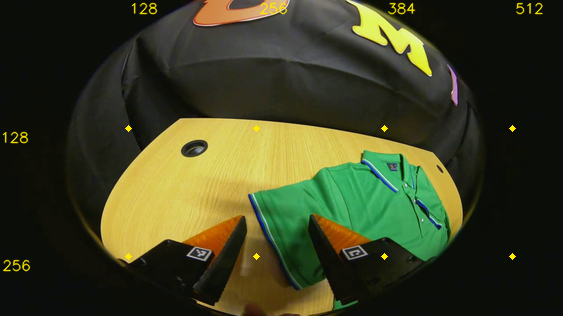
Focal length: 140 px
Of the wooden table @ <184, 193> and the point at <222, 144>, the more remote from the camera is the point at <222, 144>.
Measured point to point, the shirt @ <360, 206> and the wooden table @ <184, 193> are 240 millimetres apart.
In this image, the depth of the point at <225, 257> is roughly 70 millimetres.
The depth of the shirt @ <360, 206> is 164 millimetres.
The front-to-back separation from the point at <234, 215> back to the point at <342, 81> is 116 millimetres.
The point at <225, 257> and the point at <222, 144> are 217 millimetres apart.
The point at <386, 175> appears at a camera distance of 213 millimetres.
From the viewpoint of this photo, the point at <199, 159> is 207 millimetres away.
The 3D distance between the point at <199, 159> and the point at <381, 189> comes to 313 millimetres.
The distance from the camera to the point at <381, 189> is 193 millimetres.
